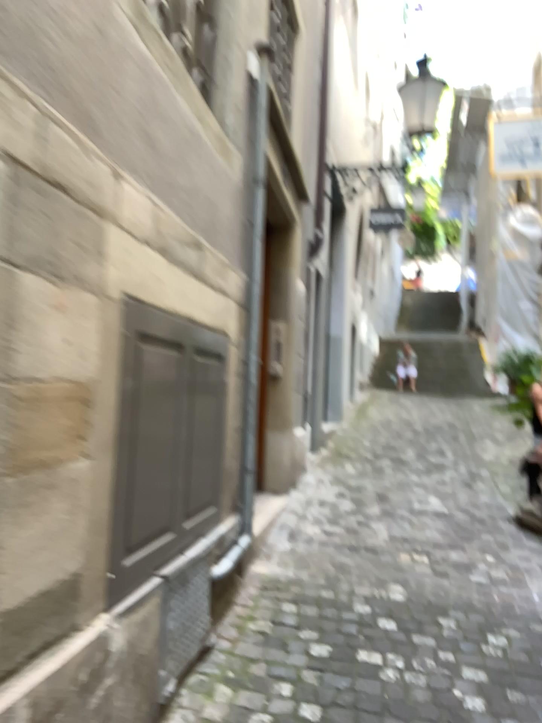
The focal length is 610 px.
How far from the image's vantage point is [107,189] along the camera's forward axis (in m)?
1.61

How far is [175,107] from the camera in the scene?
7.00 ft

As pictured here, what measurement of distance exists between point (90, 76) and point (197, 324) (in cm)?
107

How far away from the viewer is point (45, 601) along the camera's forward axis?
4.46ft

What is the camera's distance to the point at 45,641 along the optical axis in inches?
53.6

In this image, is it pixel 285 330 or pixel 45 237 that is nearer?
pixel 45 237

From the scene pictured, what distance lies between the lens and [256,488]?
4.62 meters

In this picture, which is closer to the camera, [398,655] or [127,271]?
[127,271]

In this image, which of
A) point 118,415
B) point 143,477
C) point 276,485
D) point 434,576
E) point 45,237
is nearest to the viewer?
point 45,237

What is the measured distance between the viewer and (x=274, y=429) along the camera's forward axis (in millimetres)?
4746

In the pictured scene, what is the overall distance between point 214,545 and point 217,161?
169cm

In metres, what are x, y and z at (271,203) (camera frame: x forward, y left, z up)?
(4.58, 0.01, 1.17)

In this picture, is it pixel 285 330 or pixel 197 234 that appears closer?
pixel 197 234

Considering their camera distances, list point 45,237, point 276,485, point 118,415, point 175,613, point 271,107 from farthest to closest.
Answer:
point 276,485 → point 271,107 → point 175,613 → point 118,415 → point 45,237

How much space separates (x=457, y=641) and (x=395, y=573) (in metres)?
0.68

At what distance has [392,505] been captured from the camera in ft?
14.6

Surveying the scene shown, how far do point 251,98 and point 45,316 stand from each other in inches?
92.8

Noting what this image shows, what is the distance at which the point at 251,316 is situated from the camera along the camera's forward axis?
3377 millimetres

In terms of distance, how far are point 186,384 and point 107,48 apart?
1155mm

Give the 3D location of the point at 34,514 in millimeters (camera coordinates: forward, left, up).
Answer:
(1311, 512, -332)

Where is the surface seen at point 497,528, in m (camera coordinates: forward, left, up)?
(4.17, -1.54, -1.15)

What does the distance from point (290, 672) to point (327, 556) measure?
3.97 ft

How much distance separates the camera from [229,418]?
2.90 metres
